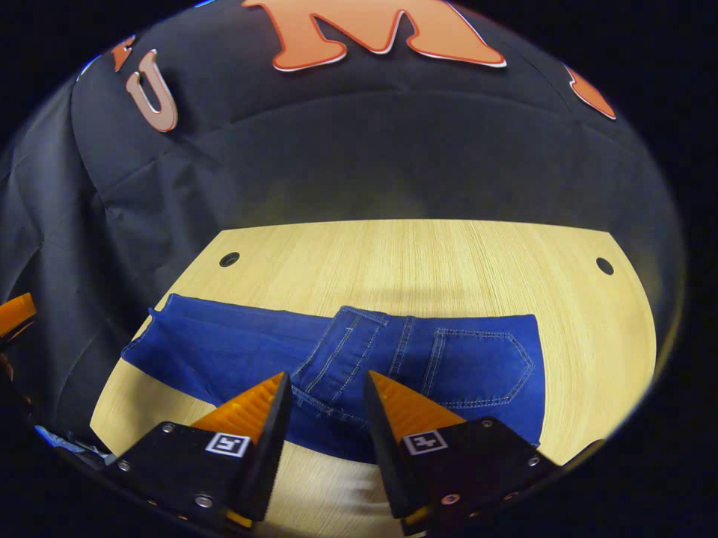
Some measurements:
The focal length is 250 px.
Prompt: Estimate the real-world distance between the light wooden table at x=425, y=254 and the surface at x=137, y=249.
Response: 848 mm

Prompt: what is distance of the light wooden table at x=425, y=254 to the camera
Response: 434 mm

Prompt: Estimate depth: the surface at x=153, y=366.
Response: 259 mm

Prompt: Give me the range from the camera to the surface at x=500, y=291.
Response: 336 mm

